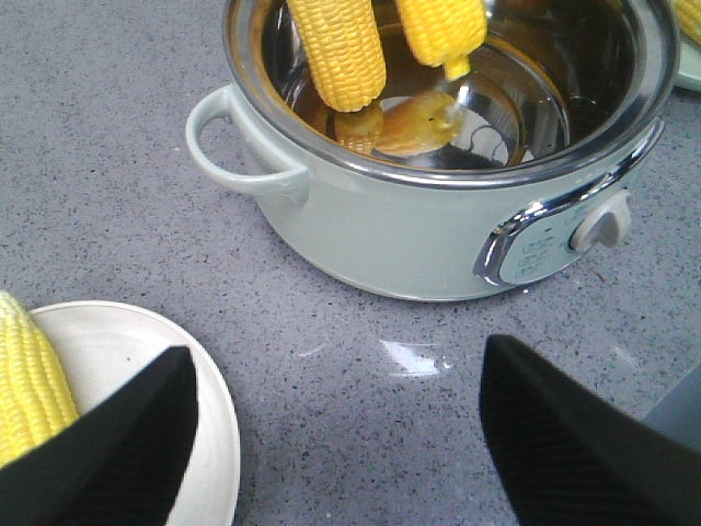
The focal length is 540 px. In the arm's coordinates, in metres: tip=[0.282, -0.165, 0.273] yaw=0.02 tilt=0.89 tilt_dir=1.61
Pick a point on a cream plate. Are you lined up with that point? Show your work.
Cream plate: at (105, 340)
Where the gripper would land if it went straight down: (341, 479)
Offset right in the image ≈ -0.141 m
Offset up in the image ≈ 0.078 m
Image right, in the arm's axes = (cos(yaw), sin(yaw)) = (cos(0.02), sin(0.02)) = (1.000, 0.020)
Image up, in the arm's axes = (-sin(yaw), cos(yaw)) = (-0.020, 1.000)
Move = offset right · image right + offset up · image up = -0.141 · (1.000, 0.020) + 0.078 · (-0.020, 1.000) = (-0.143, 0.075) m
New position = tip + move = (0.282, -0.165) + (-0.143, 0.075) = (0.139, -0.090) m
Length of the move = √((-0.143)² + 0.075²) = 0.161 m
Lined up (within 0.02 m)? 0.161 ≥ 0.02, so no
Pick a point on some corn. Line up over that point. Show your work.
Corn: at (340, 35)
Where the gripper would land if it went straight down: (341, 479)
Offset right in the image ≈ 0.002 m
Offset up in the image ≈ 0.227 m
Image right, in the arm's axes = (cos(yaw), sin(yaw)) = (cos(0.02), sin(0.02)) = (1.000, 0.020)
Image up, in the arm's axes = (-sin(yaw), cos(yaw)) = (-0.020, 1.000)
Move = offset right · image right + offset up · image up = 0.002 · (1.000, 0.020) + 0.227 · (-0.020, 1.000) = (-0.003, 0.227) m
New position = tip + move = (0.282, -0.165) + (-0.003, 0.227) = (0.279, 0.062) m
Length of the move = √((-0.003)² + 0.227²) = 0.227 m
Lined up before the move (within 0.02 m)? 0.227 ≥ 0.02, so no
